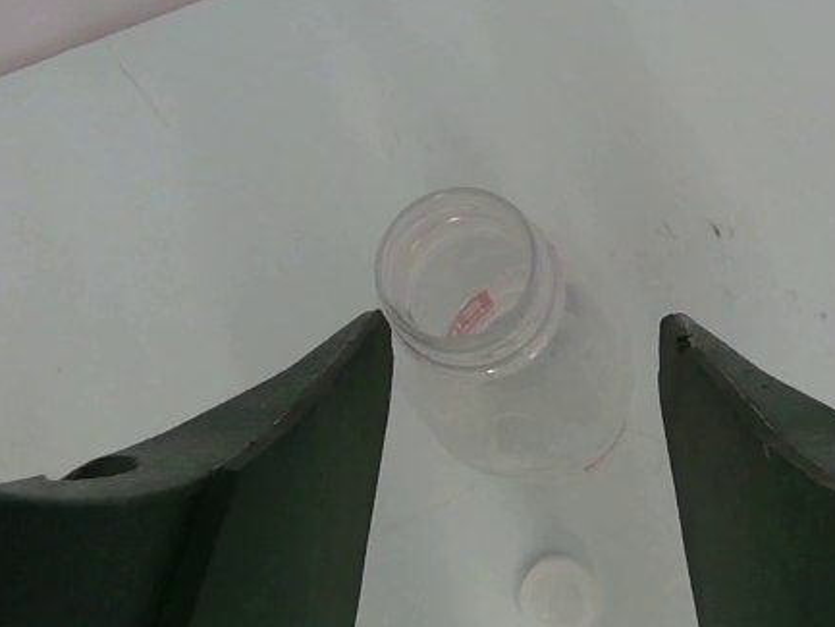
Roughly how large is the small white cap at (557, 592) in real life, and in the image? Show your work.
Actual size ~ 3.3 cm
Edges: (528, 571), (595, 620)
Size in the image = sqrt((595 - 528)**2 + (620 - 571)**2) = 83 px
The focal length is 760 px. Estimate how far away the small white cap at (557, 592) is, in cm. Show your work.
Distance = focal length * actual size / size in the image = 760 * 3.3 / 83 = 30.2 cm
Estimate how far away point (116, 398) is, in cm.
35.1
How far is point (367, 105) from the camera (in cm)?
39.1
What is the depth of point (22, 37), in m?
0.409
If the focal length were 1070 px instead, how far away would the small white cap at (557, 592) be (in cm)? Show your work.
Distance = focal length * actual size / size in the image = 1070 * 3.3 / 83 = 42.5 cm
